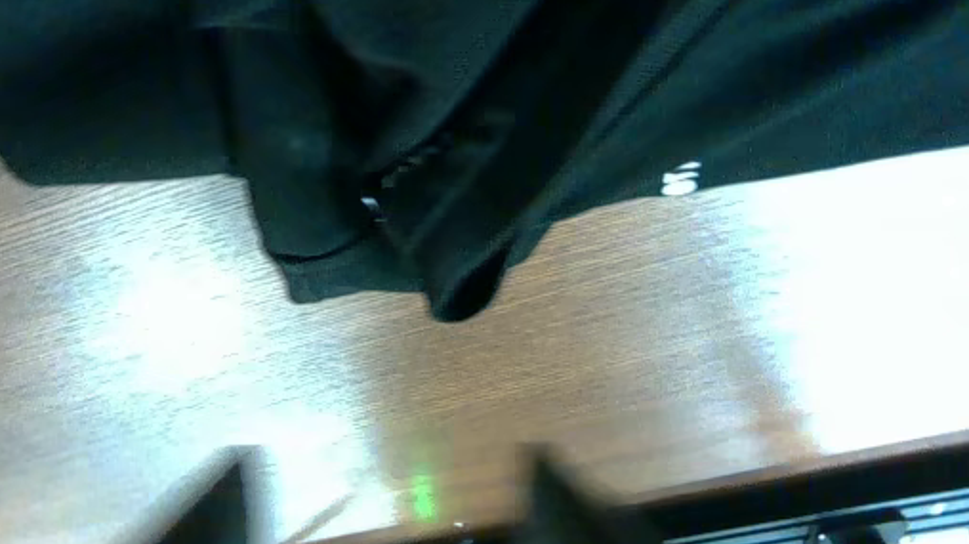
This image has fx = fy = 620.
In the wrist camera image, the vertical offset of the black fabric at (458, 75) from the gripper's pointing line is 4.8 cm up.
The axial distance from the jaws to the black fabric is 7.2 cm.
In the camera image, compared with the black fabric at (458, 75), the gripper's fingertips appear lower.
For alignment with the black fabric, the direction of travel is right.
